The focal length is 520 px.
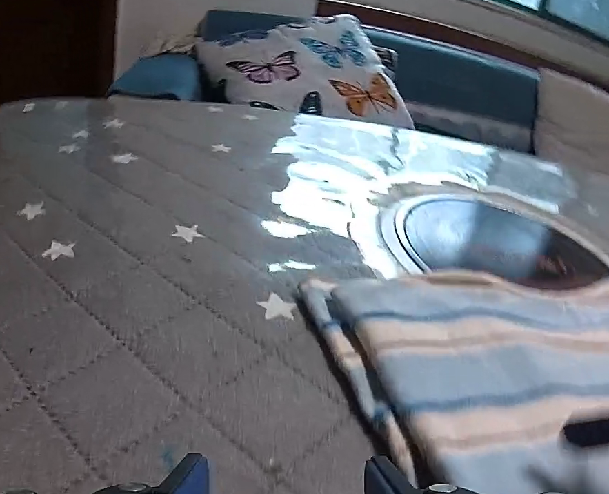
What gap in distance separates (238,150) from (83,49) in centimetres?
194.0

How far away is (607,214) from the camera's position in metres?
0.594

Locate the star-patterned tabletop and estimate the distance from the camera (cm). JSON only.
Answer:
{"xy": [22, 300], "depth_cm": 26.3}

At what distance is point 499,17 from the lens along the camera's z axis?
2515 millimetres

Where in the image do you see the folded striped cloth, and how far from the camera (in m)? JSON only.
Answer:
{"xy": [505, 382], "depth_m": 0.242}

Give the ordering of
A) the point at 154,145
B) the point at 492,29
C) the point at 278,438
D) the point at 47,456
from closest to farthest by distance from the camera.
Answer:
1. the point at 47,456
2. the point at 278,438
3. the point at 154,145
4. the point at 492,29

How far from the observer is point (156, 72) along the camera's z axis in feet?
4.540

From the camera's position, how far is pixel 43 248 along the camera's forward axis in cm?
31.2

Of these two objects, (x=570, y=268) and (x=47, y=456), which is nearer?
(x=47, y=456)

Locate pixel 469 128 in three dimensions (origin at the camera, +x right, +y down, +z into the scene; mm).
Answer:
(693, -523, 2071)

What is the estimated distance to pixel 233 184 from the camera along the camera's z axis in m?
0.440

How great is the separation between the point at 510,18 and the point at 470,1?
0.258 meters

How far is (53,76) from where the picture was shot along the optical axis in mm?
2062

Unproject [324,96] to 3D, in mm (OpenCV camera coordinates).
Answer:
(65, -491, 1609)

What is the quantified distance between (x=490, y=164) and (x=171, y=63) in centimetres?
118.3

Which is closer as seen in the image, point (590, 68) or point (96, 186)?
point (96, 186)

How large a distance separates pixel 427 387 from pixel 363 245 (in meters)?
0.165

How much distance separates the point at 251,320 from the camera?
27.8cm

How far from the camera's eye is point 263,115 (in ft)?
2.124
